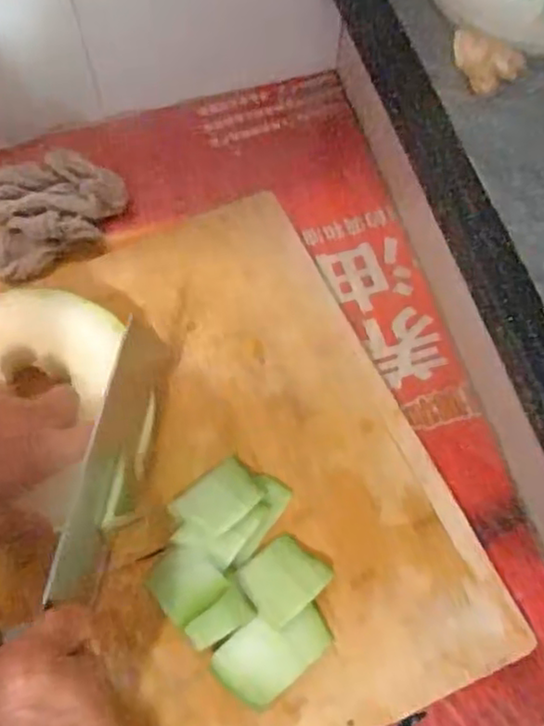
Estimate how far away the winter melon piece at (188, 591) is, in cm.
45.2
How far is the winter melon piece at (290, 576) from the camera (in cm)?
44.8
